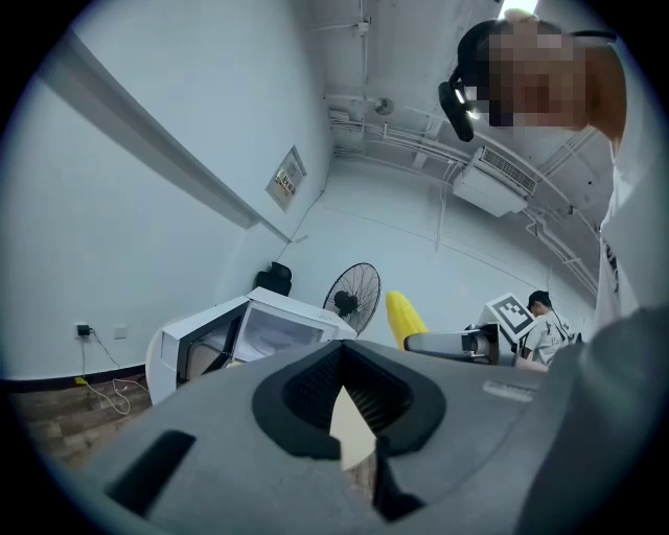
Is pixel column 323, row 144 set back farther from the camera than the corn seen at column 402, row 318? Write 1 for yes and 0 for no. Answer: 1
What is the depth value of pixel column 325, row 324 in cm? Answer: 58.2
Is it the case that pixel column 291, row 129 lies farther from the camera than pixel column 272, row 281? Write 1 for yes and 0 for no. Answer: 0
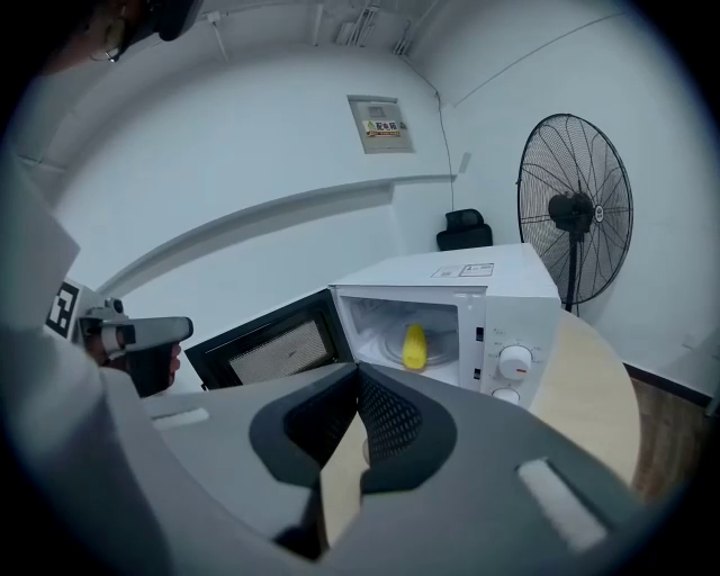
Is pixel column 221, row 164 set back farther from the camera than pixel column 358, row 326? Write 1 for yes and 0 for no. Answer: 1
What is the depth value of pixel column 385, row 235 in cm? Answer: 134.1
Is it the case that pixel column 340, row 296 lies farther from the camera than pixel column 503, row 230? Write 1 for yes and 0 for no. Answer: 0
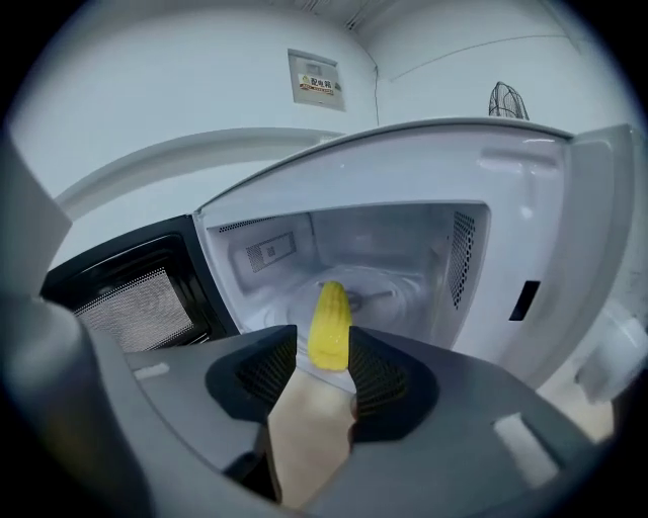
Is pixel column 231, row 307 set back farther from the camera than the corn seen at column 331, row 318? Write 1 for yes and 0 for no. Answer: 1
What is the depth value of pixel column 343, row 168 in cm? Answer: 6.7
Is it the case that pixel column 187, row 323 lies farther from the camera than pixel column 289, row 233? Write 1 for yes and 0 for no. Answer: 0
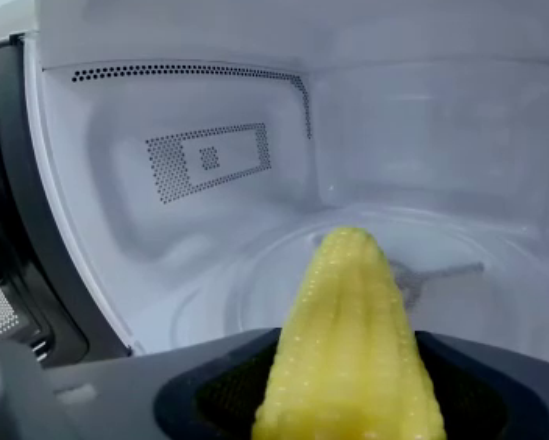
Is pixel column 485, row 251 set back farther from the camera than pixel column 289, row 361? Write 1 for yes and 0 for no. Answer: 1
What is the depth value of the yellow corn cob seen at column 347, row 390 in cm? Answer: 6.0
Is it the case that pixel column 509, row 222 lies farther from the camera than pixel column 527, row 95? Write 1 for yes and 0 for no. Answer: 1
